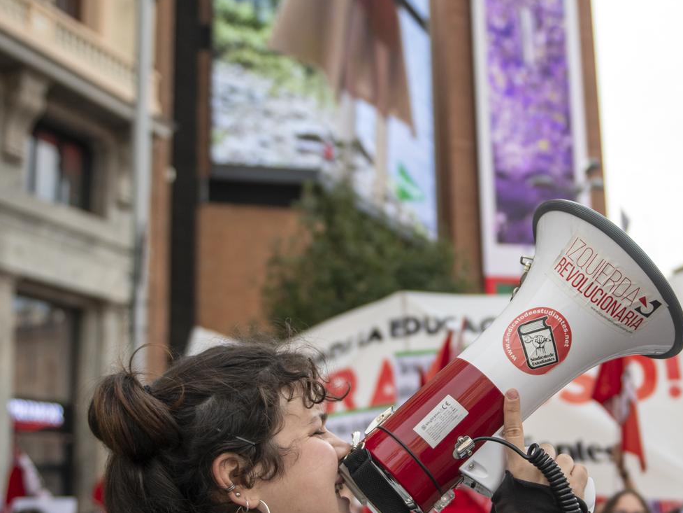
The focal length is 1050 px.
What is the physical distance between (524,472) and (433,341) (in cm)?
617

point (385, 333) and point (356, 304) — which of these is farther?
point (356, 304)

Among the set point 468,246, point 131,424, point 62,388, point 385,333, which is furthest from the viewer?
point 468,246

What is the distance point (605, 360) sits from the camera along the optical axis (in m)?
1.92

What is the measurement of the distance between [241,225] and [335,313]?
21.5 ft

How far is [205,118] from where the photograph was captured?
25.3 metres

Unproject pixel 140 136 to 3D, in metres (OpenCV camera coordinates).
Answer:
(-2.39, -1.43, 13.14)

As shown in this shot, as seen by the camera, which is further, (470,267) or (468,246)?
(468,246)

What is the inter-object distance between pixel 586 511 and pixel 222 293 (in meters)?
23.7

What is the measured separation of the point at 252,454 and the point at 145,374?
17.9 inches

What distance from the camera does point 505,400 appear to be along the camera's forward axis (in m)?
1.79

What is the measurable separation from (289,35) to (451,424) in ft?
83.9

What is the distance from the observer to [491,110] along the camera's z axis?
37.4 meters

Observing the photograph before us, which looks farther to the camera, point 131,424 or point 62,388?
point 62,388

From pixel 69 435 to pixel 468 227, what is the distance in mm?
21150

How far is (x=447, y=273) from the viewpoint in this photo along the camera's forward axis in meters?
21.9

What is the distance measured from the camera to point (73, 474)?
17.0 m

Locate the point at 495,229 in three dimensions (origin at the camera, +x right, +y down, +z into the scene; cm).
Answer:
(528, -92, 3587)

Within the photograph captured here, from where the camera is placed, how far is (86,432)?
55.5ft

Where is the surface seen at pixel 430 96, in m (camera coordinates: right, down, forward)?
(2.94, -5.21, 34.49)

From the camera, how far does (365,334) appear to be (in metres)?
8.20

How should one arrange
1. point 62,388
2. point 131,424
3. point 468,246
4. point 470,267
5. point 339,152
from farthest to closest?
point 468,246
point 470,267
point 339,152
point 62,388
point 131,424

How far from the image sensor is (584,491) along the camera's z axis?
170cm
